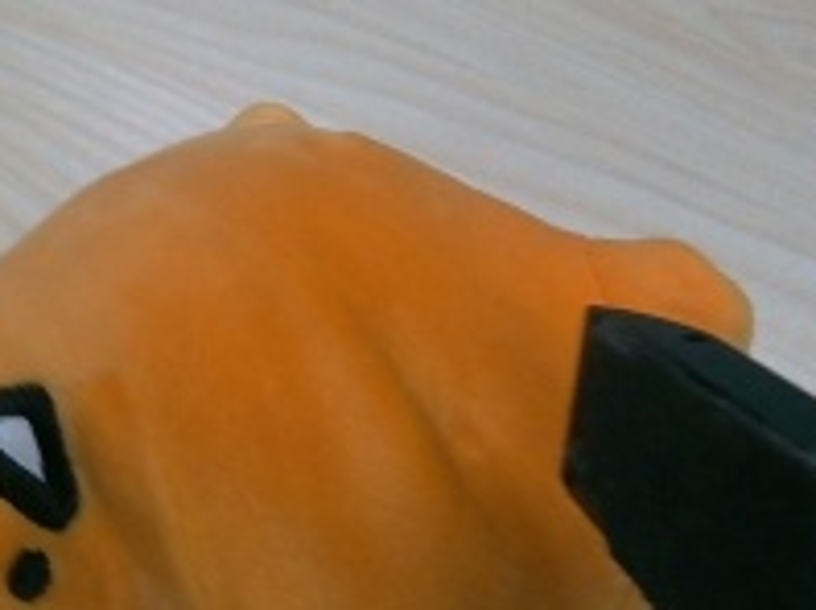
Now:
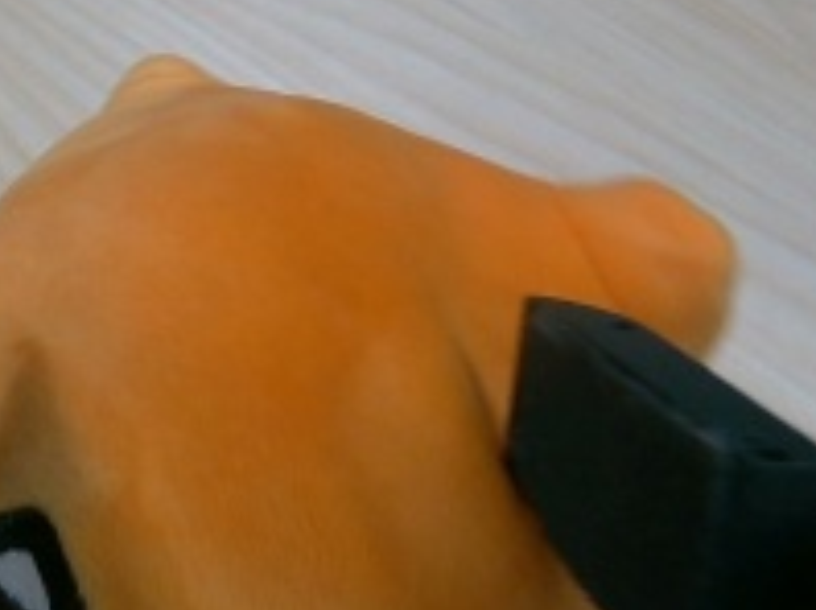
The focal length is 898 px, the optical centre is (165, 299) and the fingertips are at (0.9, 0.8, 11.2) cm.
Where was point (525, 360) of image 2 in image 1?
[587, 373]
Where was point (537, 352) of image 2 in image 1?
[602, 364]
